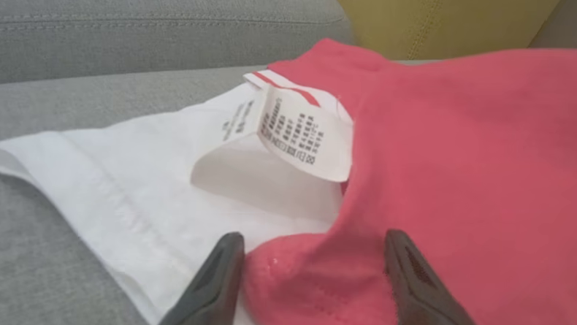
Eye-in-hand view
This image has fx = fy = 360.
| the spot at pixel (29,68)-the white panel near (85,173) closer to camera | The white panel near (85,173) |
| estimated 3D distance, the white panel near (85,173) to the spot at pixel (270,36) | 0.325 meters |
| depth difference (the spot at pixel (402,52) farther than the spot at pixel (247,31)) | 0.109 meters |
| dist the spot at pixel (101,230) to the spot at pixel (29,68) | 0.257 meters |
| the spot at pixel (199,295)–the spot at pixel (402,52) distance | 0.490 meters |
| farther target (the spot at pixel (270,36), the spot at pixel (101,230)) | The spot at pixel (270,36) |
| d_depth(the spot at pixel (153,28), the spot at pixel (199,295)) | 0.262 meters |
